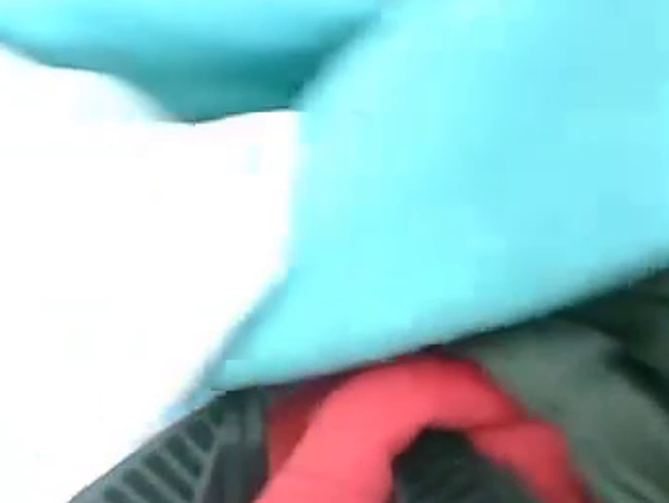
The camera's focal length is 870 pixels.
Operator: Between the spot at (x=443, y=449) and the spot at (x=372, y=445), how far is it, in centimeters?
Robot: 1.0 centimeters
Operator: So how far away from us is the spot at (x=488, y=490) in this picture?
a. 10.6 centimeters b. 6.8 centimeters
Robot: a.
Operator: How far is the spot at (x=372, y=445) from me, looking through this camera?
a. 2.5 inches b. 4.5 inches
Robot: b.
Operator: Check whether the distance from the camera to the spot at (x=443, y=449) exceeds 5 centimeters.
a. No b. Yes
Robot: b.
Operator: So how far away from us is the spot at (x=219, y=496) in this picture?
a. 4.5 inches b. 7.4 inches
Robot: a.
